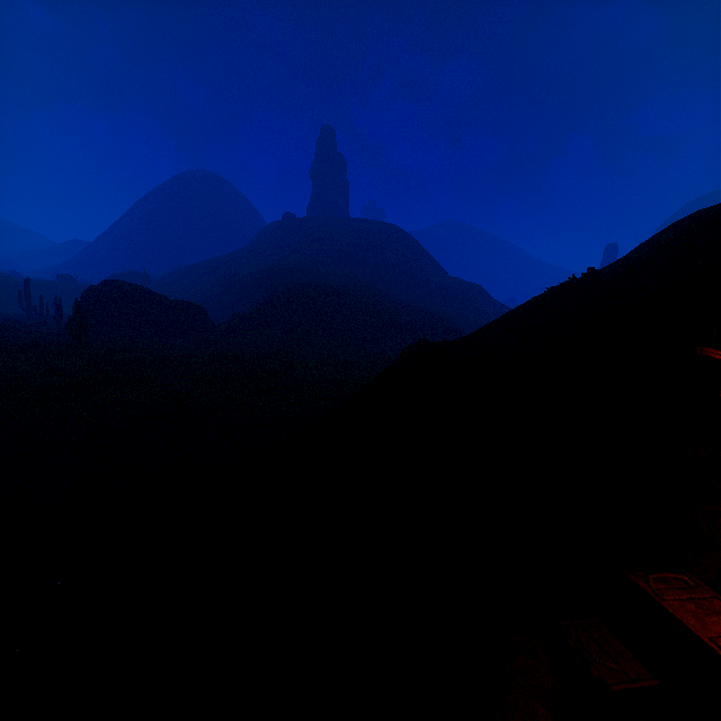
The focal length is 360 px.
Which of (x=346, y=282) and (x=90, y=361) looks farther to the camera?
(x=346, y=282)

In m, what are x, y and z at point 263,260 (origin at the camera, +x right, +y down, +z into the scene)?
(-18.63, -19.07, 68.94)

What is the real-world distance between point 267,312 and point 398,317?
15145 mm

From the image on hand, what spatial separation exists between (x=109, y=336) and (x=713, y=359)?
3724 centimetres

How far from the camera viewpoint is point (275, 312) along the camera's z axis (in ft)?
122

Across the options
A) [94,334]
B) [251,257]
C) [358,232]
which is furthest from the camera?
[358,232]

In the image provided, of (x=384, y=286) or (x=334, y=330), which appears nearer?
(x=334, y=330)

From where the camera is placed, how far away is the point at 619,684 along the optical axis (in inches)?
118

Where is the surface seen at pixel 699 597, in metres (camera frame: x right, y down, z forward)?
(2.97, 2.08, 3.16)

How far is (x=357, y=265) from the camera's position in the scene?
213ft

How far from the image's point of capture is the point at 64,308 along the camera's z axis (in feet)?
199

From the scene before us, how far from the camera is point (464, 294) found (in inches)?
2566

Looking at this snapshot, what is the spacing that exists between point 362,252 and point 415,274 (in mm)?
11101

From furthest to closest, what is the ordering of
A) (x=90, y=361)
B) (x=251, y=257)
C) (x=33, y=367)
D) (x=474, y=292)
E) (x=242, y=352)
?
(x=251, y=257)
(x=474, y=292)
(x=242, y=352)
(x=90, y=361)
(x=33, y=367)

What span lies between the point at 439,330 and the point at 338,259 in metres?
28.3

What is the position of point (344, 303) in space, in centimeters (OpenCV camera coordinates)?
(-189, -658, 4172)

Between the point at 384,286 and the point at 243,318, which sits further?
the point at 384,286

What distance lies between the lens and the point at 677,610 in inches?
119

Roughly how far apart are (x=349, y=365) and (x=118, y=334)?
2130cm

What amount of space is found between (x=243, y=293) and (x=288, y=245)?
1060 inches

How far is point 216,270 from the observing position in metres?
68.9

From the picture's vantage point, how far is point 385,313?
42.4m

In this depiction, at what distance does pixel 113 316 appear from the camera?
3112 cm
